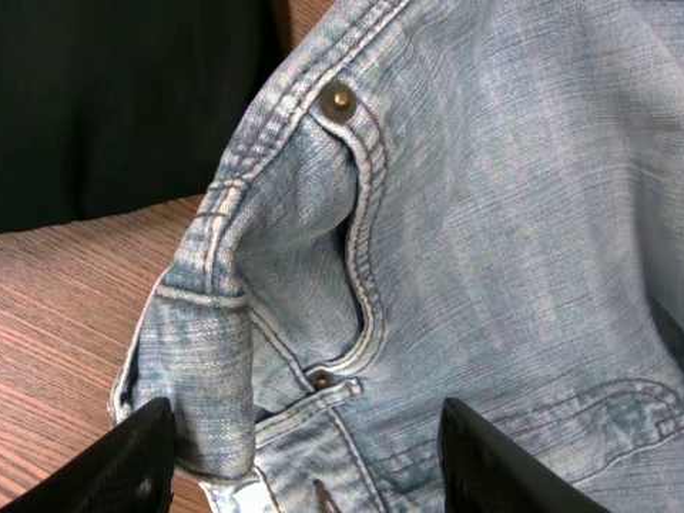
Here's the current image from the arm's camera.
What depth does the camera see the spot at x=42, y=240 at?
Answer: 17.2 centimeters
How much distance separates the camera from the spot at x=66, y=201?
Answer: 13.7 centimeters
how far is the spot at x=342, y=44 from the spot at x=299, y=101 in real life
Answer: 1.8 centimeters
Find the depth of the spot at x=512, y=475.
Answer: 6.5 centimeters
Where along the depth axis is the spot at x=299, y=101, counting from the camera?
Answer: 10.5 centimeters
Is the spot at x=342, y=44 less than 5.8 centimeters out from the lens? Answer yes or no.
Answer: No
